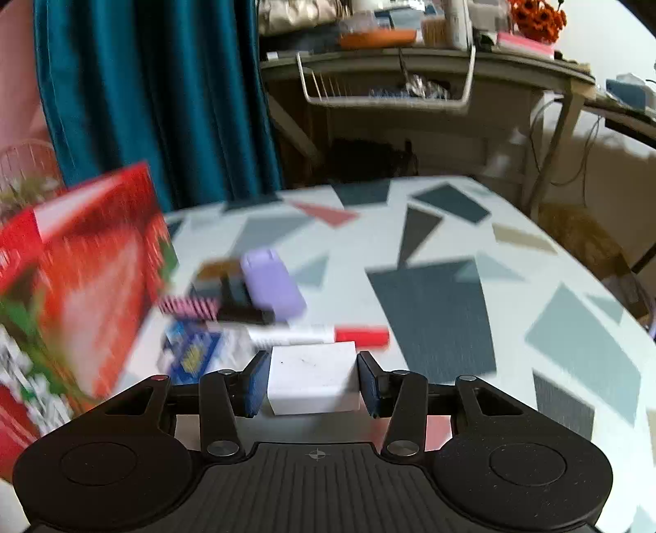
What camera-frame translation would place the box near (87, 260) exactly where the lilac case near (272, 287) is (left/right, up/down, forward/back)? Report lengths in cm. Roughly is fine.

14 cm right; 2 cm down; 7 cm forward

Is the width of the lilac case near (272, 287) over 9.5 cm? Reply YES or NO.

NO

